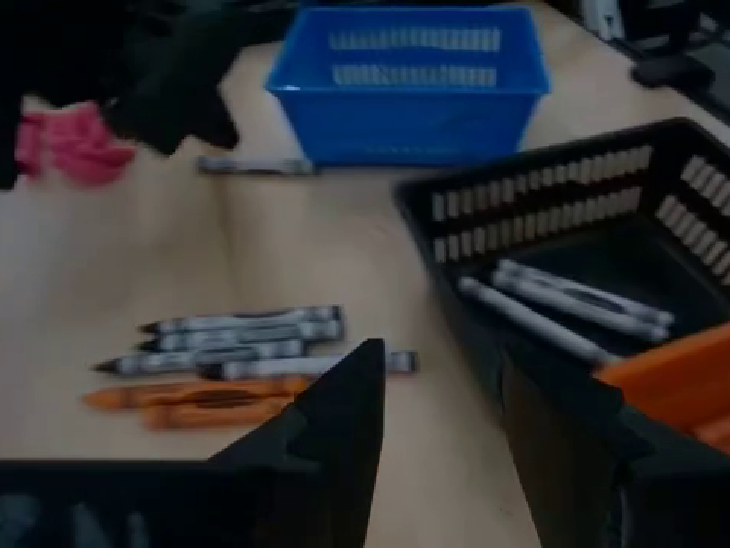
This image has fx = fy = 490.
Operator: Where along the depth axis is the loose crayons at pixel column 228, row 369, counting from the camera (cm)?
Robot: 21.1 cm
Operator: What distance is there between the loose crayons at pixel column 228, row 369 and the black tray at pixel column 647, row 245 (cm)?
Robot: 21.1 cm
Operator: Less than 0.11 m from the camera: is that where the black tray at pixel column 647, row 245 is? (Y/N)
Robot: N
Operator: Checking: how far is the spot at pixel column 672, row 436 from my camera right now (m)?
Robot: 0.061 m
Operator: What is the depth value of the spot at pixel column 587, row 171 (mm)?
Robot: 229 mm
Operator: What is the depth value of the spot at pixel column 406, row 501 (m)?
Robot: 0.176 m
